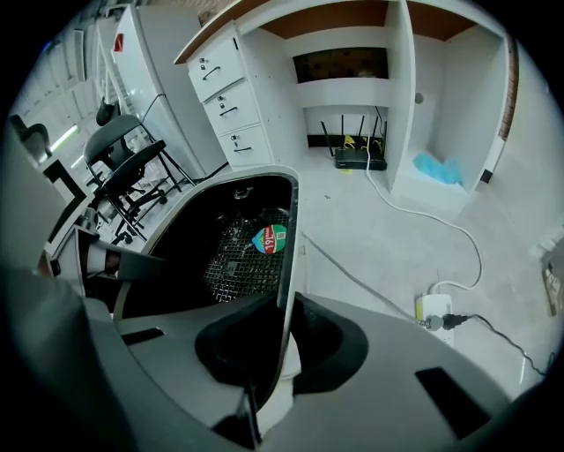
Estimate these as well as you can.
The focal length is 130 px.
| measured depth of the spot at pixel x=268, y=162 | 60.1 cm |
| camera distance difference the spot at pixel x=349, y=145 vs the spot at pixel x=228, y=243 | 57.1 cm |
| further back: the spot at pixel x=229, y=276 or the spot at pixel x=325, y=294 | the spot at pixel x=325, y=294 |
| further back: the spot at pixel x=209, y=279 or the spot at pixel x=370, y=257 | the spot at pixel x=370, y=257 |
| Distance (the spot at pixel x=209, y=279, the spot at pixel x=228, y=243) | 6.2 cm |
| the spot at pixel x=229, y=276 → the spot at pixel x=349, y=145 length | 101.0 cm |
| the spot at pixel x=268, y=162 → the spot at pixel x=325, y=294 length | 58.8 cm |
